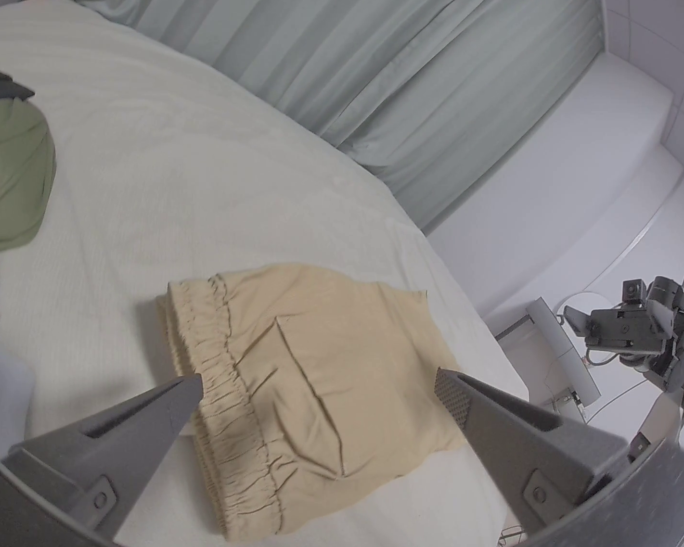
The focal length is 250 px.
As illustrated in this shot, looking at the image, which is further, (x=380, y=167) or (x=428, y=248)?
(x=380, y=167)

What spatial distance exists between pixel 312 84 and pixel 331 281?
112.6 cm

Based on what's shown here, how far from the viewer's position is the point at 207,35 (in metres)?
0.601

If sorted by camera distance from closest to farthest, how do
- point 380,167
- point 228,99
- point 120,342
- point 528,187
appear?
point 120,342 → point 228,99 → point 380,167 → point 528,187

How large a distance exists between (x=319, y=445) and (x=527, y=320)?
8.252ft

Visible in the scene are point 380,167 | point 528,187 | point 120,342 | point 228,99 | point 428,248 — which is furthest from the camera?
point 528,187

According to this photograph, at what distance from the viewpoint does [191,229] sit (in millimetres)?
214

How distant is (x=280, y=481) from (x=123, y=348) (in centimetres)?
12.2

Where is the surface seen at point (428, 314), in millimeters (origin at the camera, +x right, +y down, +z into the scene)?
(174, 84, 496)

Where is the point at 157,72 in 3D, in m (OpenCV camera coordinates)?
(-0.403, -0.447, 0.359)

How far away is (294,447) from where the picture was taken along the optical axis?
125 mm

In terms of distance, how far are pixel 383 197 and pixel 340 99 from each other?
1.766 ft

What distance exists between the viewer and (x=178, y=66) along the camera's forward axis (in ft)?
1.546

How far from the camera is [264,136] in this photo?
0.557 meters

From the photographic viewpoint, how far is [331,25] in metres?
0.734

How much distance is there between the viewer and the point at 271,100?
929 millimetres

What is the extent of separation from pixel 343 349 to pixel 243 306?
0.342ft

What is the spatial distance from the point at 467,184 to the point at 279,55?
1.699 metres

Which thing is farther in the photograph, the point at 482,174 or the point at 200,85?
the point at 482,174

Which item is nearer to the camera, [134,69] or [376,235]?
[134,69]

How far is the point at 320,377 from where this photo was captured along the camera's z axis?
17.3 centimetres

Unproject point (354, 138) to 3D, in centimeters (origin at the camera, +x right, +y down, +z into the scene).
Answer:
(8.0, -75.1, 128.3)

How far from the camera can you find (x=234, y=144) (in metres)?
0.396
